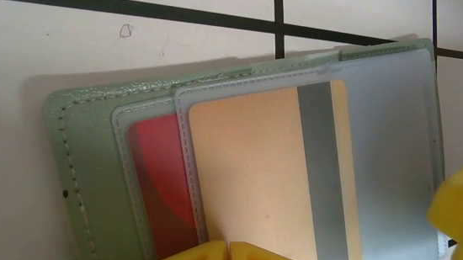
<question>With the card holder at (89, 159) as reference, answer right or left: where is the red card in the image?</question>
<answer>Right.</answer>
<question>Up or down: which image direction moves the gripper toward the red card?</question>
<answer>Up.</answer>
